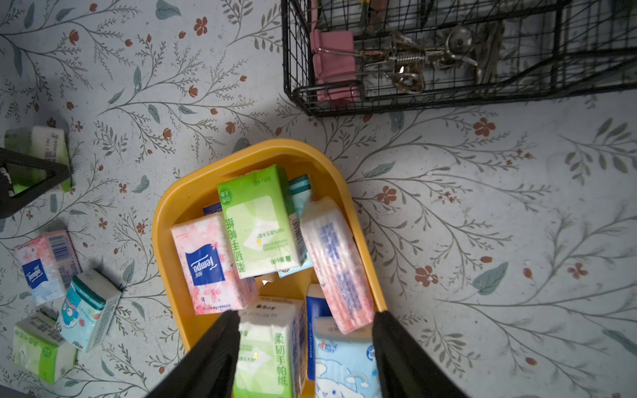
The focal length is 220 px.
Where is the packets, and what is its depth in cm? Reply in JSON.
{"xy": [255, 224], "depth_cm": 17.1}
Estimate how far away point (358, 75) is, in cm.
18.3
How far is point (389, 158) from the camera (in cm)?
20.6
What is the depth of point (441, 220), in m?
0.201
